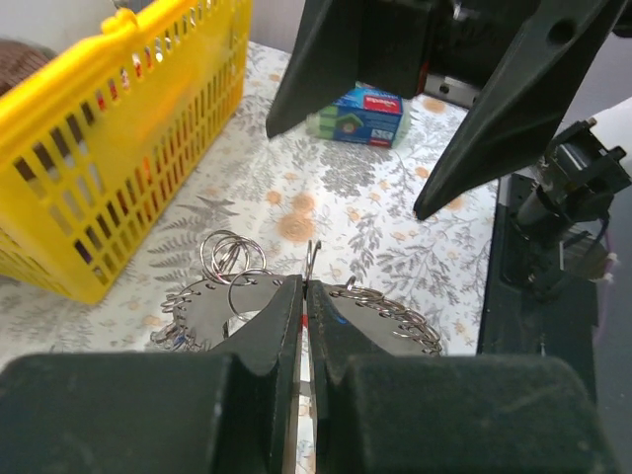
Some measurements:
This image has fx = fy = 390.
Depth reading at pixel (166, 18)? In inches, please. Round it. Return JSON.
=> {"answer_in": 12}
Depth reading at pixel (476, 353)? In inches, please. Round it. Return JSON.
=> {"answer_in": 16}
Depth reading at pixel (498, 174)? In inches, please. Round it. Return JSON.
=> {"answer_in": 7}
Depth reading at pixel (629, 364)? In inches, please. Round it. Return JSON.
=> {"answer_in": 16}
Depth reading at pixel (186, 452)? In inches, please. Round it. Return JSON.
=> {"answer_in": 1}
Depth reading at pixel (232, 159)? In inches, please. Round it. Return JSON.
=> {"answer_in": 21}
